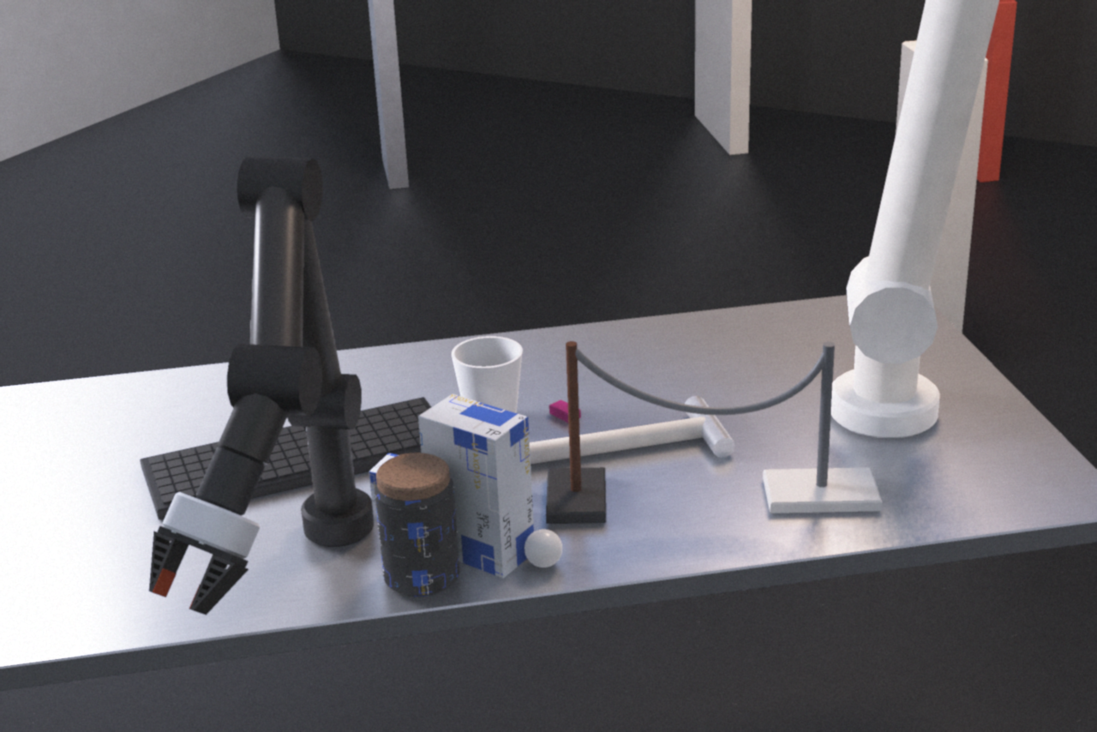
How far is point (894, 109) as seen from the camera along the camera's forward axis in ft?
15.71

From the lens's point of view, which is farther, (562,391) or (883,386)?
(562,391)

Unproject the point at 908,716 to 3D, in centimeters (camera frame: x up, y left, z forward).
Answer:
(-52.7, -54.1, 227.6)

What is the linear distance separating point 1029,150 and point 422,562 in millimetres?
3481

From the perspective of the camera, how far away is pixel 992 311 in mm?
3531

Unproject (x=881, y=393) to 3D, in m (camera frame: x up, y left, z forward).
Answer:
(-0.032, -0.398, 1.810)

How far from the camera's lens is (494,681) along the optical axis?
2.39 meters

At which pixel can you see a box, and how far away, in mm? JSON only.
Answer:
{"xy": [484, 478], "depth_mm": 1534}

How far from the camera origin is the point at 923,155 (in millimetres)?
1672

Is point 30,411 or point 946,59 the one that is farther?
point 30,411

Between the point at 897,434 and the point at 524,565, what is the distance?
502 mm

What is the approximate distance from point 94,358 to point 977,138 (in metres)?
2.00

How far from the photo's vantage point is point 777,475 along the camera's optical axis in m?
1.72

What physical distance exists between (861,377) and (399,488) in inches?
24.63

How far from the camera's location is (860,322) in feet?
5.76

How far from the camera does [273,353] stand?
1283mm

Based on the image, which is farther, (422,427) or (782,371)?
(782,371)

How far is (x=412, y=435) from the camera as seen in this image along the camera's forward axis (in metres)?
1.83

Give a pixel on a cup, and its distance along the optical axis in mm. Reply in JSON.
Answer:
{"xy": [489, 370], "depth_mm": 1801}
